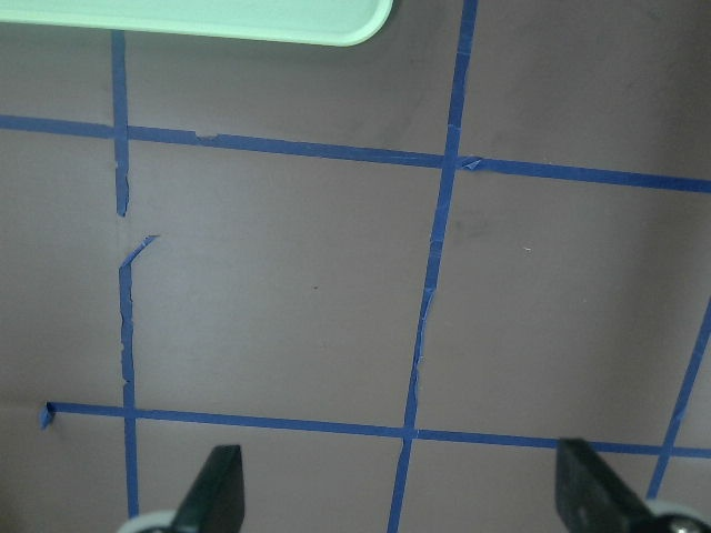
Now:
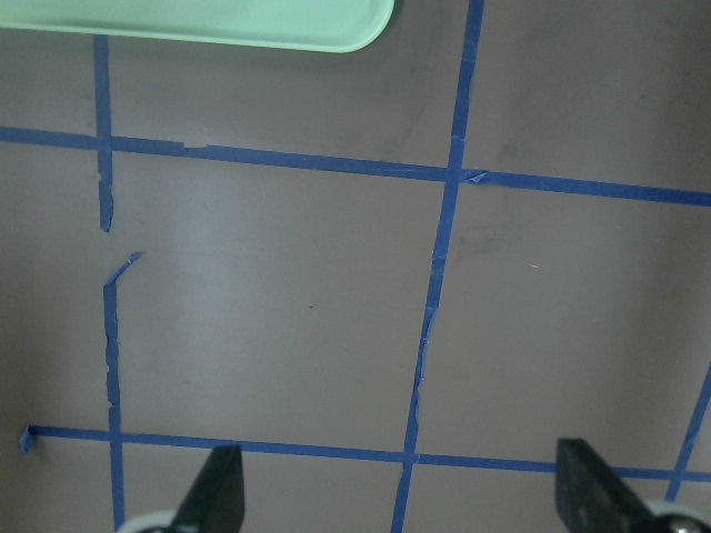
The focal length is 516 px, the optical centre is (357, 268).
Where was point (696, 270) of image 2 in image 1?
[681, 253]
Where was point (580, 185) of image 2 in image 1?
[570, 172]
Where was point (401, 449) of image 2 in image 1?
[401, 424]
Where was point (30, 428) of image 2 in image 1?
[48, 404]
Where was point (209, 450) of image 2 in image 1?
[218, 425]
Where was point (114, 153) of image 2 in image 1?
[130, 142]
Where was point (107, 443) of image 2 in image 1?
[121, 419]
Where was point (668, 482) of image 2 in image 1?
[657, 457]
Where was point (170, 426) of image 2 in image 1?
[181, 403]
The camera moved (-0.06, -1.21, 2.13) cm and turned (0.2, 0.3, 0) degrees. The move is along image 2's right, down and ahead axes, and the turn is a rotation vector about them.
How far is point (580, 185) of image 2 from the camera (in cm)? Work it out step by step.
Match in image 1: (570, 172)
Lens distortion: small
With the camera's turn undone = (570, 172) rotated by (-0.2, -0.3, 0) degrees = (567, 174)
Parallax in x = 567 - 580 = -13 px
Pixels from centre = 567 - 357 = 210 px
Depth = (focal length * move right - pixels from centre * move ahead) / parallax = (516 * (-0.06) - 210 * 2.13) / (-13) = (-30.96 - 447.3) / (-13) = -478.26 / (-13) = 36.8 cm
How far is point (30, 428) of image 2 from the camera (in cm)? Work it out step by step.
Match in image 1: (48, 404)
Lens distortion: small
With the camera's turn undone = (48, 404) rotated by (-0.2, -0.3, 0) degrees = (44, 406)
Parallax in y = 406 - 428 = -22 px
Pixels from centre = 406 - 268 = 138 px
Depth = (focal length * move down - pixels from centre * move ahead) / parallax = (516 * (-1.21) - 138 * 2.13) / (-22) = (-624.36 - 293.94) / (-22) = -918.3 / (-22) = 41.7 cm
